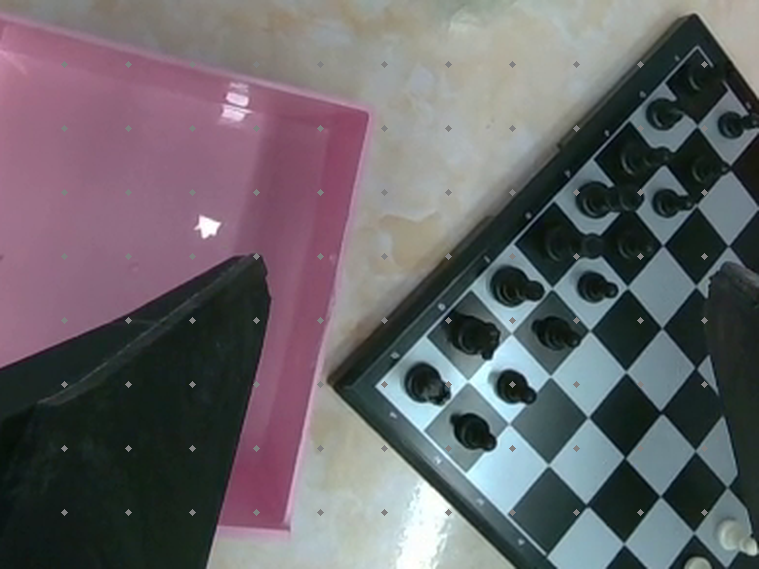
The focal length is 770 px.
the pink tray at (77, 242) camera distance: 318 mm
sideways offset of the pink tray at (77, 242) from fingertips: 170 mm to the left
